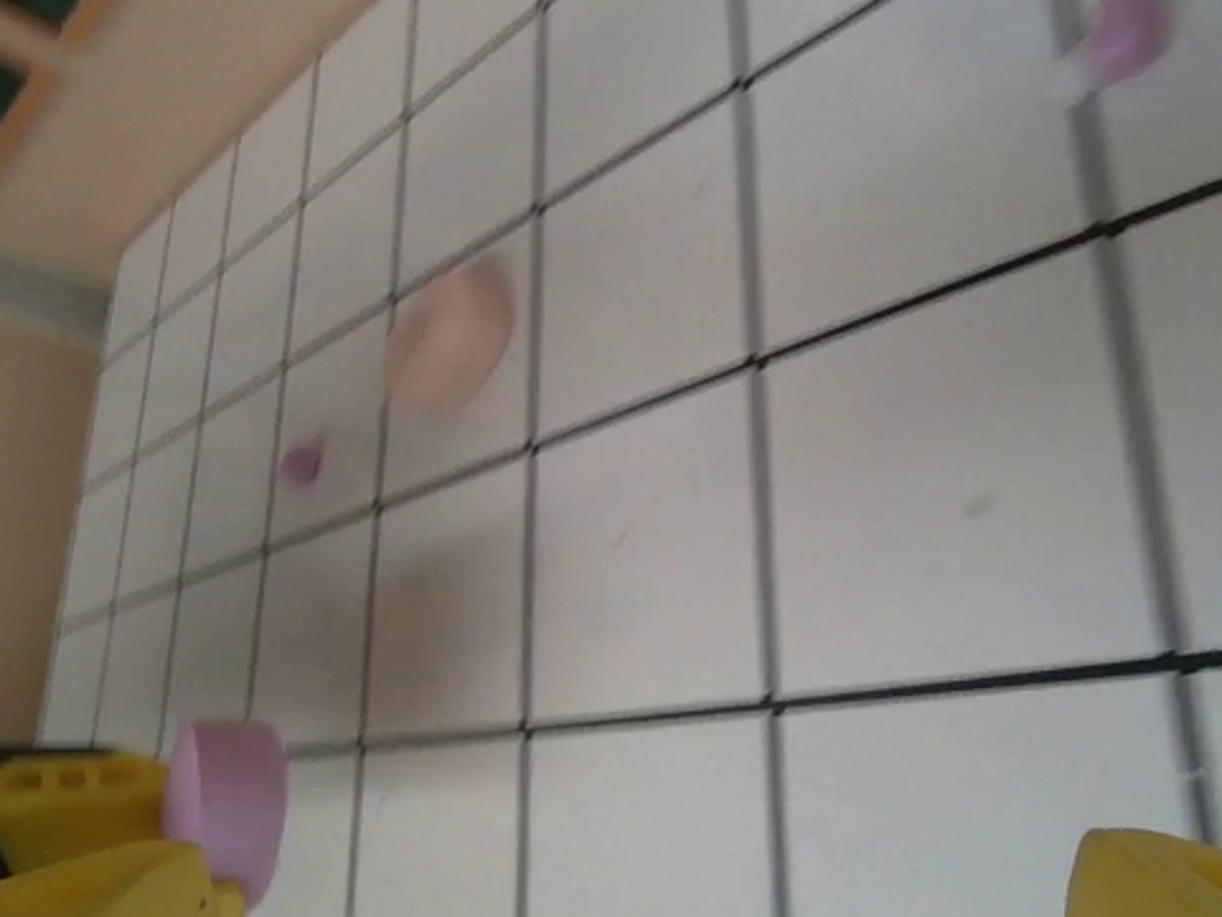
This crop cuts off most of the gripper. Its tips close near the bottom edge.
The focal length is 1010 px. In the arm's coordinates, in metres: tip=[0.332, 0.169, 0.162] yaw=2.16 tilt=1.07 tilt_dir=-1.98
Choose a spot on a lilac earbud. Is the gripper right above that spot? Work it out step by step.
Lilac earbud: pixel (1126, 29)
Spot straight below the gripper: (1180, 886)
Gap right in the image ≈ 0.032 m, ignoring height (the point only appears left of the landing spot because of the viewpoint)
Gap up in the image ≈ 0.181 m
Image right, in the arm's axes = (cos(yaw), sin(yaw)) = (cos(2.16), sin(2.16)) = (-0.556, 0.831)
Image up, in the arm's axes = (-sin(yaw), cos(yaw)) = (-0.831, -0.556)
Move = gap right × image right + gap up × image up = 0.032 × (-0.556, 0.831) + 0.181 × (-0.831, -0.556) = (-0.168, -0.074) m
Goal = tip + move = (0.332, 0.169) + (-0.168, -0.074) = (0.164, 0.095) m
Length of the move = √((-0.168)² + (-0.074)²) = 0.184 m
Lined up (within 0.02 m)? 0.184 ≥ 0.02, so no
